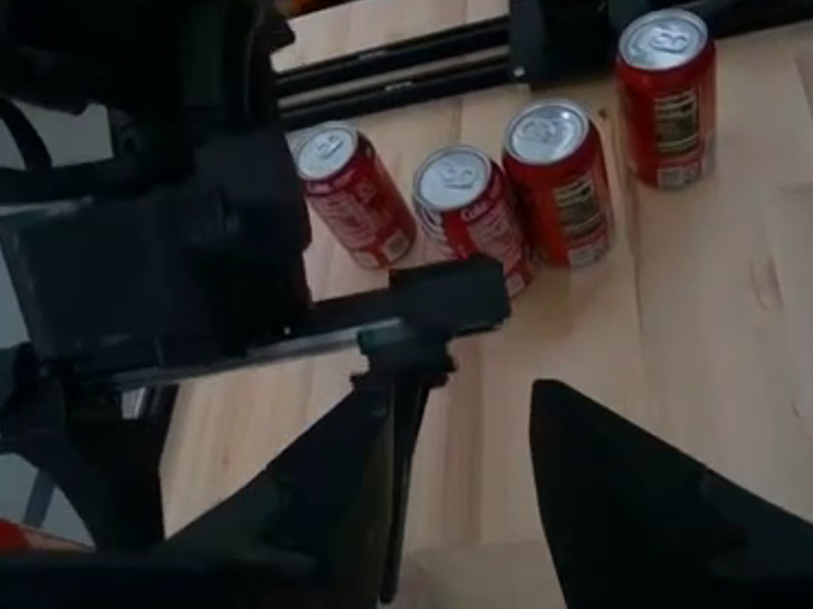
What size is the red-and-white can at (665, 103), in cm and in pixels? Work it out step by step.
True size: about 12.6 cm
Edge pixels: (665, 9), (665, 187)
Apparent size = 187 - 9 = 178 px
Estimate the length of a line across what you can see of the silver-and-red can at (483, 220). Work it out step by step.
True size: about 5.7 cm
Edge pixels: (434, 237), (516, 210)
Apparent size = sqrt((516 - 434)^2 + (237 - 210)^2) = 86 px
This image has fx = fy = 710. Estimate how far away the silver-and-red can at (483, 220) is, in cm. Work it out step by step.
Distance = focal length * true size / apparent size = 710 * 5.7 / 86 = 47.1 cm
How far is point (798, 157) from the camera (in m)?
0.52
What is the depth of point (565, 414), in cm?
9.1
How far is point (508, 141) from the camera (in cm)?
46.0
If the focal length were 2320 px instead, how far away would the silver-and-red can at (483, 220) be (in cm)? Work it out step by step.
Distance = focal length * true size / apparent size = 2320 * 5.7 / 86 = 153.8 cm
